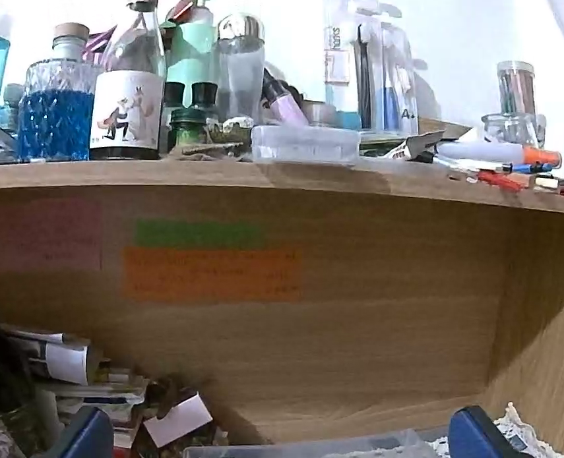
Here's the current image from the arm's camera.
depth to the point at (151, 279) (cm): 45.0
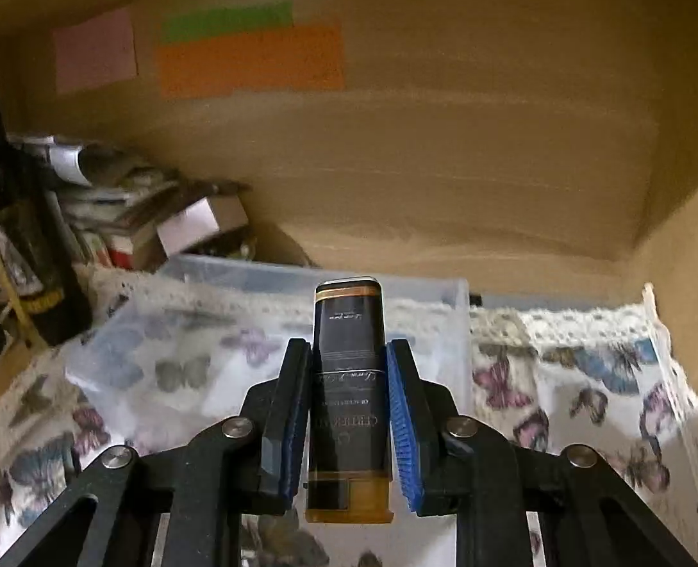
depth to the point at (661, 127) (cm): 27.2
